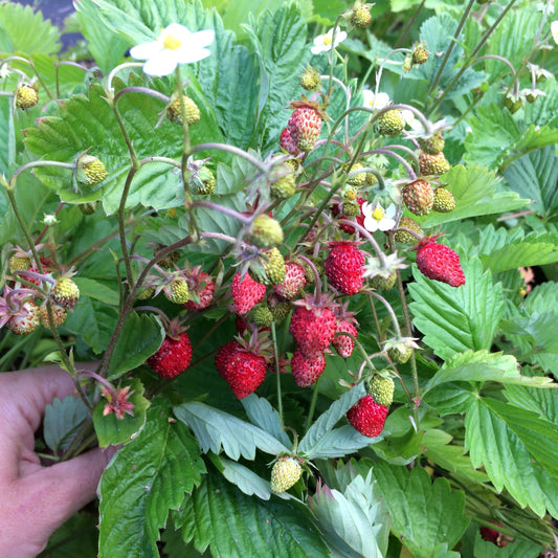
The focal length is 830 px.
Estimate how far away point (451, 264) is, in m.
0.222
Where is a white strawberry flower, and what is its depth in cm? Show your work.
Pixel: (173, 49)
Edges: (132, 57), (214, 37)
Size in the image = √((214 − 132)² + (57 − 37)²) = 84 px
Physical size ≈ 1.8 cm
Depth = focal length × physical size ÷ size in the image = 830 × 1.8 ÷ 84 = 17.8 cm
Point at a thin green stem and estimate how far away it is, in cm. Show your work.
Pixel: (277, 372)
Edges: (272, 321), (283, 426)
Size in the image = √((283 − 272)² + (426 − 321)²) = 106 px
Physical size ≈ 3.1 cm
Depth = focal length × physical size ÷ size in the image = 830 × 3.1 ÷ 106 = 24.3 cm
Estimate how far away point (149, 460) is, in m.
0.249
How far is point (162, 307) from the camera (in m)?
0.268
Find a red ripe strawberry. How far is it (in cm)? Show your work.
Pixel: (240, 367)
Edges: (223, 346), (257, 387)
Size in the image = √((257 − 223)² + (387 − 346)²) = 53 px
Physical size ≈ 1.5 cm
Depth = focal length × physical size ÷ size in the image = 830 × 1.5 ÷ 53 = 23.5 cm
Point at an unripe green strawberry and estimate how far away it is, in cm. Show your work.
Pixel: (285, 473)
Edges: (274, 493), (294, 456)
Size in the image = √((294 − 274)² + (493 − 456)²) = 42 px
Physical size ≈ 1.2 cm
Depth = focal length × physical size ÷ size in the image = 830 × 1.2 ÷ 42 = 23.7 cm
